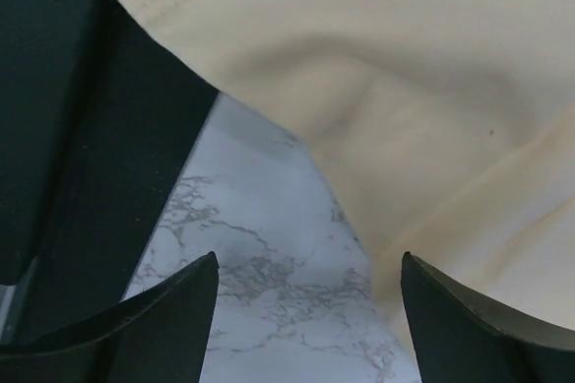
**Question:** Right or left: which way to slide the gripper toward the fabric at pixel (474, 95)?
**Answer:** Easy: right.

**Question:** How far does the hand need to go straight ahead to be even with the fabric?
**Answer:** Looks like 0.037m.

